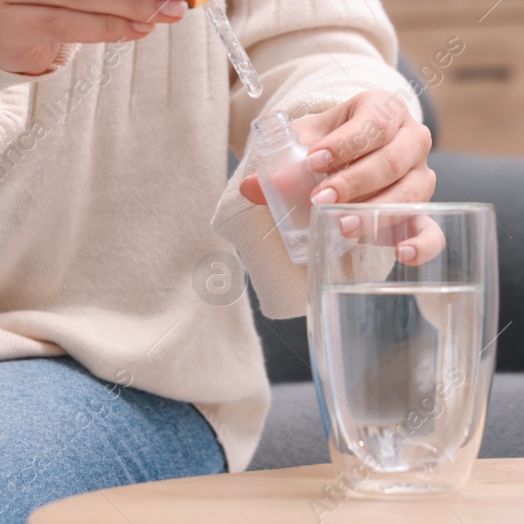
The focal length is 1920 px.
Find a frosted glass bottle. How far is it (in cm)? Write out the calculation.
Location: (286, 181)
Opposite edges: (271, 113), (303, 263)
Apparent size = √((303 - 271)² + (263 - 113)²) = 153 px
Real size ≈ 8.1 cm
Depth = focal length × real size / apparent size = 1920 × 8.1 / 153 = 101.6 cm
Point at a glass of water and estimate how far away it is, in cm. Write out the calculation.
Location: (404, 339)
Opposite edges: (401, 206), (404, 493)
Apparent size = √((404 - 401)² + (493 - 206)²) = 287 px
Real size ≈ 14.2 cm
Depth = focal length × real size / apparent size = 1920 × 14.2 / 287 = 95.0 cm
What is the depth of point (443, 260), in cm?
94.1
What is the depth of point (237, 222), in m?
1.079
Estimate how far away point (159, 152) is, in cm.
118.4
